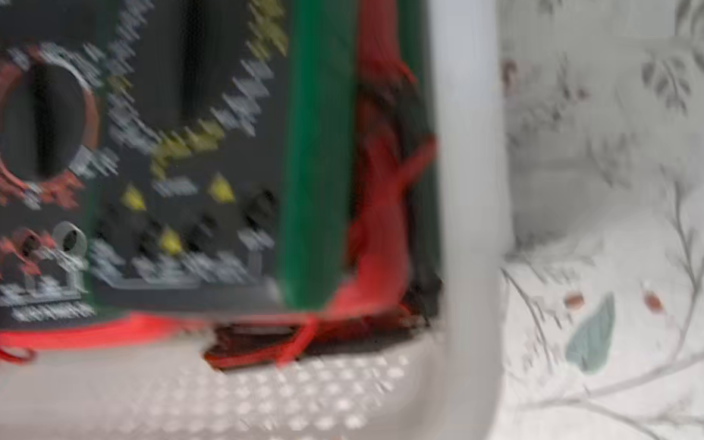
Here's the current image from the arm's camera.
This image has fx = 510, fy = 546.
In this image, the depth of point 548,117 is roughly 23 centimetres.
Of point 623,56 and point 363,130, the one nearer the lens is point 363,130.
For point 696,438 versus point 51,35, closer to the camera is point 696,438.
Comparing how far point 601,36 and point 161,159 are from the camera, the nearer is point 161,159.
